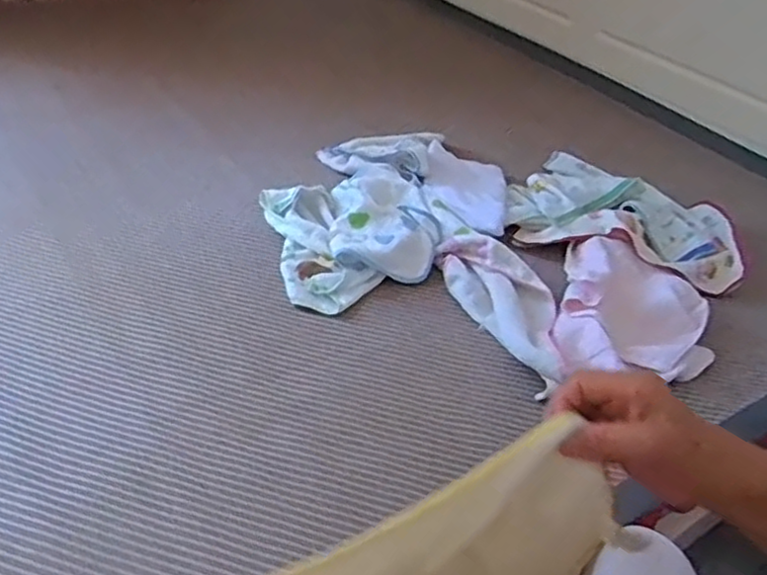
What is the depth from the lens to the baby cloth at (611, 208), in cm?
112.6
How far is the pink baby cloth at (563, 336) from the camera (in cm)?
92.7
